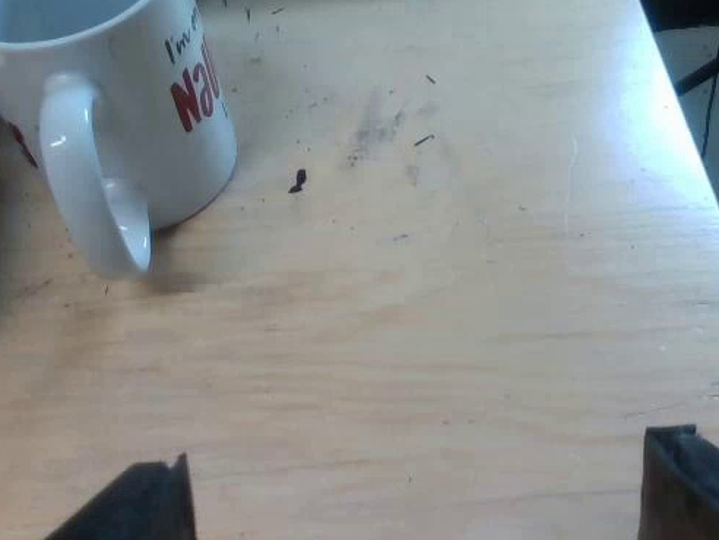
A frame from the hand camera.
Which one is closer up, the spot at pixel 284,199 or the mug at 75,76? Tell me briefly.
That's the mug at 75,76.
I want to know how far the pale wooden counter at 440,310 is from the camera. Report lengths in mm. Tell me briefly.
The camera is 327 millimeters from the pale wooden counter at 440,310.
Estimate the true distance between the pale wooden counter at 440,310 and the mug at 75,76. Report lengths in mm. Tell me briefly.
Around 147 millimeters.
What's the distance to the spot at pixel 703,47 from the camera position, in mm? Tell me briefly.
The camera is 1519 millimeters from the spot at pixel 703,47.
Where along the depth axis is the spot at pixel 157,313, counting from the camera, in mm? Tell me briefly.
Around 339 millimeters.
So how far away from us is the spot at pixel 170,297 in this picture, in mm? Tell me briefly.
Close to 343 millimeters.
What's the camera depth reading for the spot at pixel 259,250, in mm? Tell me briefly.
Close to 352 millimeters.
